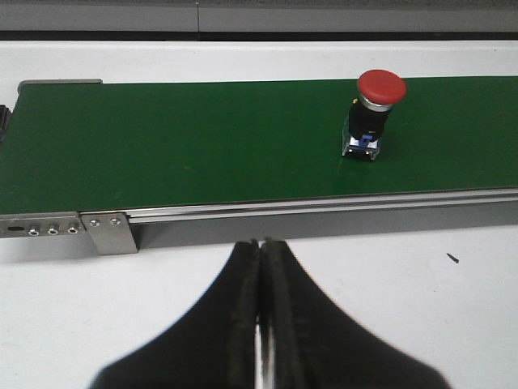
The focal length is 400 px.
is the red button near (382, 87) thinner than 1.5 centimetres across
no
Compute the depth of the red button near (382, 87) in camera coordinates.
It's about 30.1 centimetres away.
